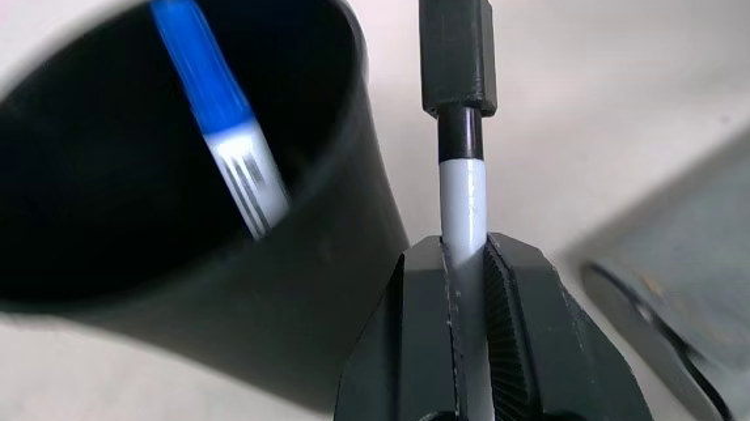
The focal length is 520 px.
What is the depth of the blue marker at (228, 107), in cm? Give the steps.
Real size ≈ 1.3 cm
Endpoints: (198, 122), (245, 100)
Size in pixels = √((245 − 198)² + (122 − 100)²) = 52 px
Distance from the camera = focal length × real size / size in pixels = 520 × 1.3 / 52 = 13.0 cm
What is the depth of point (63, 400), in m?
0.207
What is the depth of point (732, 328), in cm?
14.3
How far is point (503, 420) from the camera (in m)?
0.071
